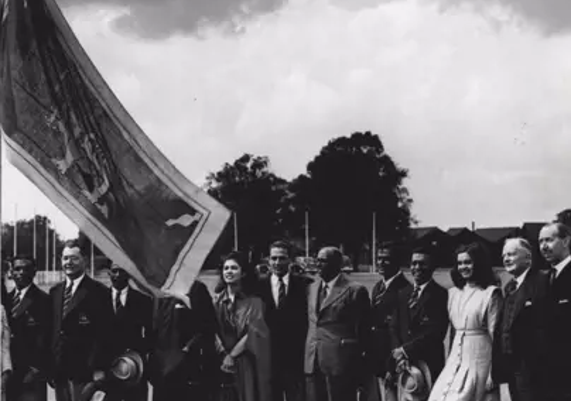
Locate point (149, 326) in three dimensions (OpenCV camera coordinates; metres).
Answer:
(-1.22, 1.13, 8.66)

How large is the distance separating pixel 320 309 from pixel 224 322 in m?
0.91

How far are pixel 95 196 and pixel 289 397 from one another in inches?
153

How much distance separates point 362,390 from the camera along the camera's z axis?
8.96 metres

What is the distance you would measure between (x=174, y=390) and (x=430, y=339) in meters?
2.27

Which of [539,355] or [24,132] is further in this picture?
[539,355]

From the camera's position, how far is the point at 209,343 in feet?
28.7

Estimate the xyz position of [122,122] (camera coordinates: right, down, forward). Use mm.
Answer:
(-1021, -492, 6117)

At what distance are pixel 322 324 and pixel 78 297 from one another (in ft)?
7.30

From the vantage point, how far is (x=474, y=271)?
8175 millimetres

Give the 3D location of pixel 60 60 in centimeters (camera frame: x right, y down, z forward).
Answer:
(-140, -87, 605)

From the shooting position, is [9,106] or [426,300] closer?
[9,106]

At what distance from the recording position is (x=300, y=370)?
30.1 ft

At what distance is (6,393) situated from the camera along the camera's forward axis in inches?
316

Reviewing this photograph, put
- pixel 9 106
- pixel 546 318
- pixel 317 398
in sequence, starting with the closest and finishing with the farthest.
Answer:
pixel 9 106 < pixel 546 318 < pixel 317 398

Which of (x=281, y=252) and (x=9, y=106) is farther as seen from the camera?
(x=281, y=252)

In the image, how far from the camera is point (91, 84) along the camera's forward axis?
240 inches

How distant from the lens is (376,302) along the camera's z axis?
9.02m

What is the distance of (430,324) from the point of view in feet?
27.7

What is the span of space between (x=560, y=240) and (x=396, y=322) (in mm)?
1768

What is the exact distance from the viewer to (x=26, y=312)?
27.1 ft

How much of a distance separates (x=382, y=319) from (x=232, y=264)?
4.81 feet

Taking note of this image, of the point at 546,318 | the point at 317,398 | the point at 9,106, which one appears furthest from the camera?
the point at 317,398
